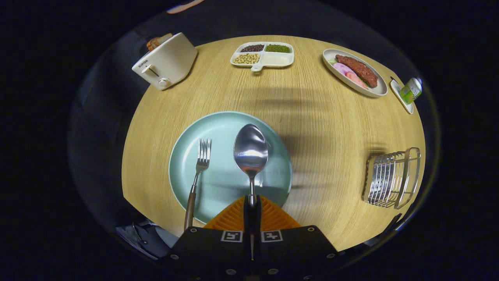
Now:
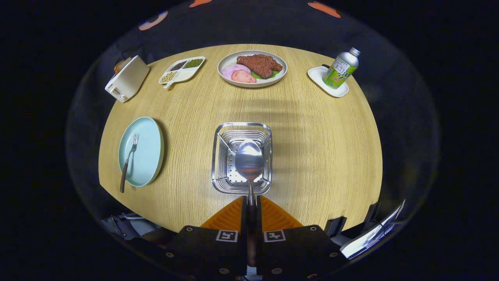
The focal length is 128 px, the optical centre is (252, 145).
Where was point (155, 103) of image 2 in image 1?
[235, 91]
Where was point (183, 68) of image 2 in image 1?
[267, 51]
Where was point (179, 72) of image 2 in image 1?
[263, 55]
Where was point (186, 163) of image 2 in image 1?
[319, 187]
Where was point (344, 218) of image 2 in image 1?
out of view
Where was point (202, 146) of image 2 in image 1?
[341, 164]
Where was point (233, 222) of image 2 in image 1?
on the gripper
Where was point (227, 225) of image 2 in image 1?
on the gripper
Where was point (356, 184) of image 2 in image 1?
out of view
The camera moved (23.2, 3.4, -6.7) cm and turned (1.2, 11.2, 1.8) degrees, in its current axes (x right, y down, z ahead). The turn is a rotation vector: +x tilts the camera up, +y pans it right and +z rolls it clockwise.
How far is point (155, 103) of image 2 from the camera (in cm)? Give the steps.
Same point in image 1: (235, 91)
Lens distortion: too large to triangulate
Estimated depth ≈ 31.4 cm
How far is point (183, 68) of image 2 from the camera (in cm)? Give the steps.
Same point in image 1: (267, 51)
Lens distortion: too large to triangulate
Estimated depth ≈ 33.6 cm
